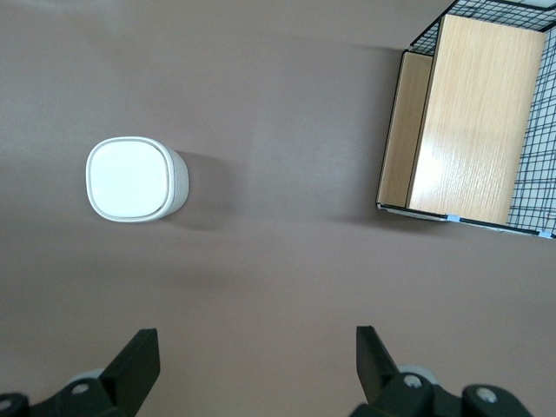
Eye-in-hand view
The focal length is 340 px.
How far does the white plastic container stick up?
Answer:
5.4in
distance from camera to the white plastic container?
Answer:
19.9in
